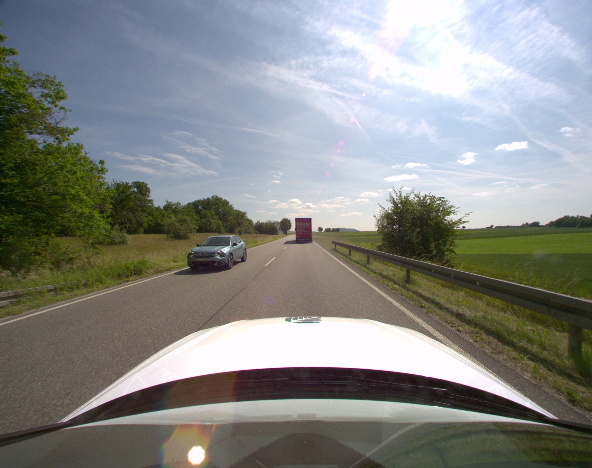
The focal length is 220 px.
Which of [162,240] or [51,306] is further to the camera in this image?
[162,240]

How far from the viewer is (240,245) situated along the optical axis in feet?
39.8

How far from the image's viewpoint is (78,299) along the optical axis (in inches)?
221

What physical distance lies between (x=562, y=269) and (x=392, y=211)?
52.8 feet

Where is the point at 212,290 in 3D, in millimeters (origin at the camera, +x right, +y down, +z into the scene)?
(-2455, 1591, 6200)

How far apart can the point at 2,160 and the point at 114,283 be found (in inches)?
276

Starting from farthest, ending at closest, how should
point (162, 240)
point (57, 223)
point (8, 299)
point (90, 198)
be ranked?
1. point (162, 240)
2. point (57, 223)
3. point (90, 198)
4. point (8, 299)

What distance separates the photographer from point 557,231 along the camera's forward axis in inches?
2913

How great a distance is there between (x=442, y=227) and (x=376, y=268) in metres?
8.19

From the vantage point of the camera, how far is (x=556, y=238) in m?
57.7

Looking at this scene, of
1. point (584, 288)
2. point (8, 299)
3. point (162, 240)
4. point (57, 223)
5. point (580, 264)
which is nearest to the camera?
point (8, 299)

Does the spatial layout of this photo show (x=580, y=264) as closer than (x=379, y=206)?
No

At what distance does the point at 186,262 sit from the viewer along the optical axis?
1265cm

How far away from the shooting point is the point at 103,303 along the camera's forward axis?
5212 mm

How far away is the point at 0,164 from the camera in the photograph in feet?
28.3

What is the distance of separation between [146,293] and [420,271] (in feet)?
23.7

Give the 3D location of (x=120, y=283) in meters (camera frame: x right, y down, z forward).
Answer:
(-5.95, 1.67, 7.34)

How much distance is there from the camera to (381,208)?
1506cm

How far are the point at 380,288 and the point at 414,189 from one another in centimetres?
1099

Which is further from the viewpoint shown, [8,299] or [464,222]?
[464,222]

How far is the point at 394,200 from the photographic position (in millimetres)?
17486

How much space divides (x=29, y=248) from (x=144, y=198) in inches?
2997

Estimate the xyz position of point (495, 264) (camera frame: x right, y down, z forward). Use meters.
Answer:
(18.77, 2.96, 21.23)
